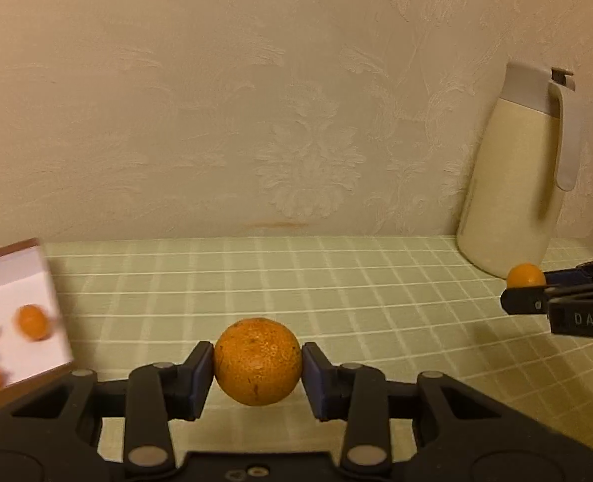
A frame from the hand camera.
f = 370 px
the surface at (340,312) distance from lens (millimeters): 327
camera-to-green checked tablecloth at (318,283) distance (millimeters): 364
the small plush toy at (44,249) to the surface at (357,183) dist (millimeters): Not in this picture
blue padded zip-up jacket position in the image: Not found
